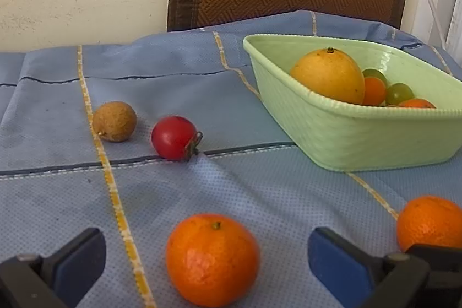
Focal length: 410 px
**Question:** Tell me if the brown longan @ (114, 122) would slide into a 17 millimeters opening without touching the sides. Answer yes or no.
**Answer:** No

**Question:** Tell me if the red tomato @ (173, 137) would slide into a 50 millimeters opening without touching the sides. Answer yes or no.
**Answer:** Yes

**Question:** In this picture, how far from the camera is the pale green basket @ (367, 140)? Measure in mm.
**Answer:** Around 239 millimeters

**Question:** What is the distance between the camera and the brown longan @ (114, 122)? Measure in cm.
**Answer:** Around 26.0 centimeters

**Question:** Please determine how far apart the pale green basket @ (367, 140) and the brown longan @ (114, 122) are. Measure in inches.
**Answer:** Around 6.3 inches

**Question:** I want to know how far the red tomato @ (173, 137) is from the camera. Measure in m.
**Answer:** Around 0.246 meters

